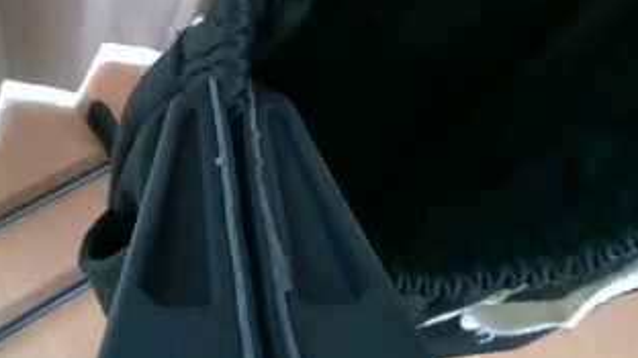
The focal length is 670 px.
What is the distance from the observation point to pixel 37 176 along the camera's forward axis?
1089 mm

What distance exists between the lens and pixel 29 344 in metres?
0.986

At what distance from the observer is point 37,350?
0.989 m

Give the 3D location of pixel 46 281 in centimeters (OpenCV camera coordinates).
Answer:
(-44.1, 16.9, 103.2)

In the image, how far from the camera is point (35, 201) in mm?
1066

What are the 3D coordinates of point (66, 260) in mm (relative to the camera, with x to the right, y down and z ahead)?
(-416, 138, 1057)

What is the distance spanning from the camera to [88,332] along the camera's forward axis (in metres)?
1.032

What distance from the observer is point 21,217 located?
3.451 feet

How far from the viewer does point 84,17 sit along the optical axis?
3.144 ft

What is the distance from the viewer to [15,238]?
1.035 m

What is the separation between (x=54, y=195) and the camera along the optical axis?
1.081m
